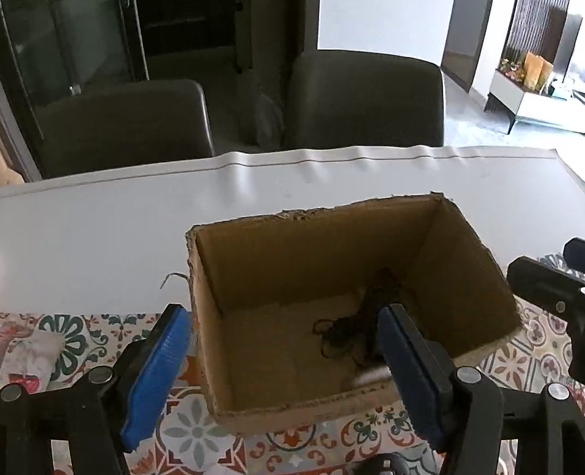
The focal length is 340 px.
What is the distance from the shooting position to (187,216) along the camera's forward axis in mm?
477

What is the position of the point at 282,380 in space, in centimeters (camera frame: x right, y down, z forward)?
(-1.0, 14.5, 31.8)

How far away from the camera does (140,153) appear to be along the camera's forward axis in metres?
0.57

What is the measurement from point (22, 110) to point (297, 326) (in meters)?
1.74

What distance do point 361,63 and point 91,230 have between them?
64.2 cm

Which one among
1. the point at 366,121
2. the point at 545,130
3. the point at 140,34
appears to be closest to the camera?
the point at 366,121

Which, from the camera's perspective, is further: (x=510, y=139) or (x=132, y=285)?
(x=510, y=139)

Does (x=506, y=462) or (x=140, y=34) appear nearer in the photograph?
(x=506, y=462)

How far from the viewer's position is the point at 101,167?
57.4 cm

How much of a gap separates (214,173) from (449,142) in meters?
1.94

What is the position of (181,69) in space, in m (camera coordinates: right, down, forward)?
(-0.966, -1.462, 2.553)

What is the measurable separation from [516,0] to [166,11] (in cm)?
301.7

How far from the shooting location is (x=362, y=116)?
28.58 inches

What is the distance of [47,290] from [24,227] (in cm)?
16.9

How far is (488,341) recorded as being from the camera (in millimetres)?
248

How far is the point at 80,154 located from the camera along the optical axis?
55.6cm

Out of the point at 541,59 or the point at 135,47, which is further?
the point at 541,59

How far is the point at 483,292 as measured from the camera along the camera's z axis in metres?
0.25

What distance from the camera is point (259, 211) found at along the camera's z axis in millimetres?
487

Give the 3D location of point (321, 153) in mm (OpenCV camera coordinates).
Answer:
(51, -150, 582)

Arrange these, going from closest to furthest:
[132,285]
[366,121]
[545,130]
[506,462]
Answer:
1. [506,462]
2. [132,285]
3. [366,121]
4. [545,130]

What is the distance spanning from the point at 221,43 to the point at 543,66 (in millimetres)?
2835

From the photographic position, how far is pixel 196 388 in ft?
1.04
